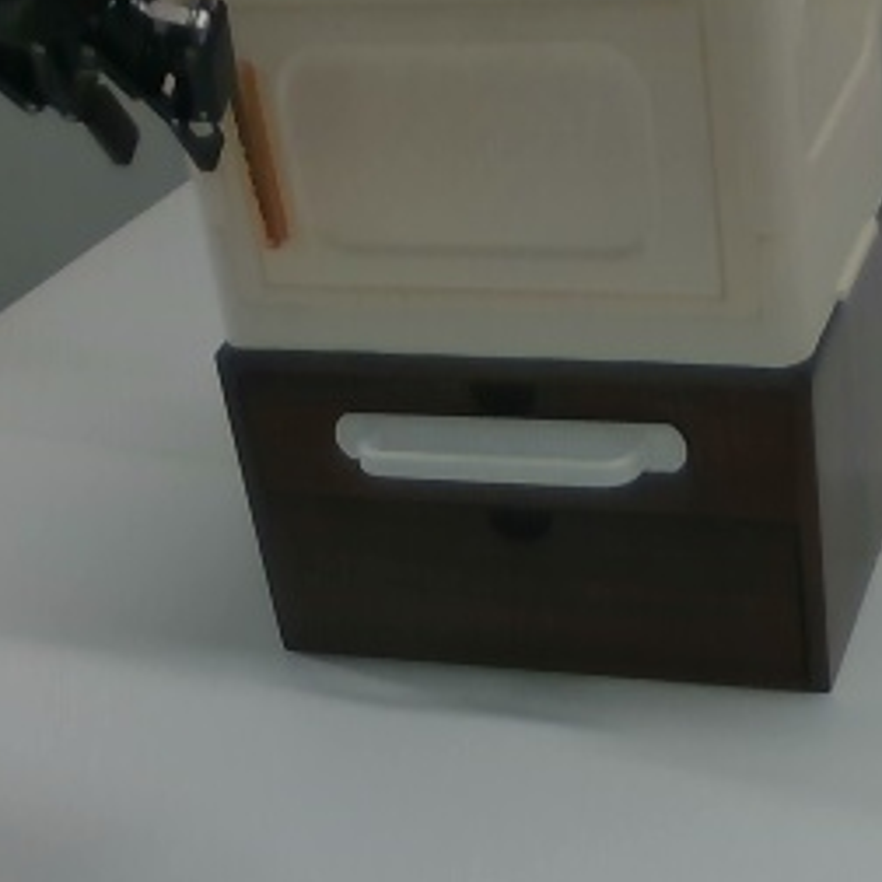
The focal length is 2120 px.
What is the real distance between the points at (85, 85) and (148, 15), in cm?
8.9
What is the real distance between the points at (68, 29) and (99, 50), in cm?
3.2
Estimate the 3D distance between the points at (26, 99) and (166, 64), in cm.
7.7
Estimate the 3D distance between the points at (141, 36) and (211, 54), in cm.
3.1
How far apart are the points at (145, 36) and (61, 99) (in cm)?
7.9
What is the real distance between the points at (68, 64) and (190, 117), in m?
0.059
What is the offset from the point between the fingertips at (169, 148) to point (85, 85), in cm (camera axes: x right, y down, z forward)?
-3.4, -2.3, -3.1
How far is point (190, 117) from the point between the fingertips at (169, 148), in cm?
5.6
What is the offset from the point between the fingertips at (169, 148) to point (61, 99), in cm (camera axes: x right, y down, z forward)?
-4.3, -1.3, -4.3
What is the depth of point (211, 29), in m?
0.925
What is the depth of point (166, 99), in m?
0.965
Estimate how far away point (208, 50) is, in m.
0.924
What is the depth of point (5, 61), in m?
0.978
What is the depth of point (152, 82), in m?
0.956
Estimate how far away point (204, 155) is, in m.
1.006
